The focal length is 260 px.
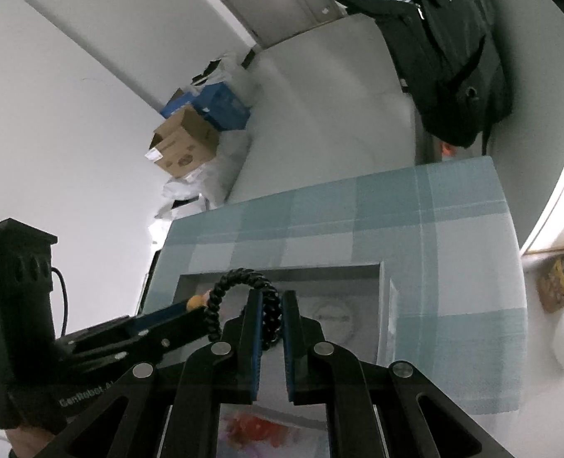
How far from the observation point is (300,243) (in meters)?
0.249

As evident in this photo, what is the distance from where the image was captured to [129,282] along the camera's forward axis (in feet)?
3.160

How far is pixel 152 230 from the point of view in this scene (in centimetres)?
105.0

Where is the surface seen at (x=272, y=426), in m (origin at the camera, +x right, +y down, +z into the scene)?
(-0.006, 0.159, 0.162)

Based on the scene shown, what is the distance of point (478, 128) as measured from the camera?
0.284 metres

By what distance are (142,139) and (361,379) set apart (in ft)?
4.272

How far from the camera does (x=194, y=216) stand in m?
0.370

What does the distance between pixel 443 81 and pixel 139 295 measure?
1.244 m

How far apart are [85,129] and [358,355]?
1219 mm

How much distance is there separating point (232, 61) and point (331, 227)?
1457mm

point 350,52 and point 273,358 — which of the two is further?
point 350,52

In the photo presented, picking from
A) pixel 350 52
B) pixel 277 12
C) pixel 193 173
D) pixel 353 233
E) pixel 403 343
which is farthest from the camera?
pixel 277 12

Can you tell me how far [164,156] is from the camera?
1.022 metres

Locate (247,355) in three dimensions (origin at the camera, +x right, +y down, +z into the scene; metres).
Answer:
(-0.011, 0.042, 0.077)

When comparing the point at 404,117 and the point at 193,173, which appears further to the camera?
the point at 193,173

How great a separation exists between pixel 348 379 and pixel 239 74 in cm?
159.5

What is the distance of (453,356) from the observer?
0.128m

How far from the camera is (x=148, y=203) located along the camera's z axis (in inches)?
42.38

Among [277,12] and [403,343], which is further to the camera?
[277,12]

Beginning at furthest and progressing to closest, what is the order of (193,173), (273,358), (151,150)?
1. (193,173)
2. (151,150)
3. (273,358)

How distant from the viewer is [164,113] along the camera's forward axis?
1.148m

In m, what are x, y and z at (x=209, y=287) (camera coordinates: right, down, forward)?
(-0.069, 0.056, 0.232)

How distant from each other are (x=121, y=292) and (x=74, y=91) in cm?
93.6
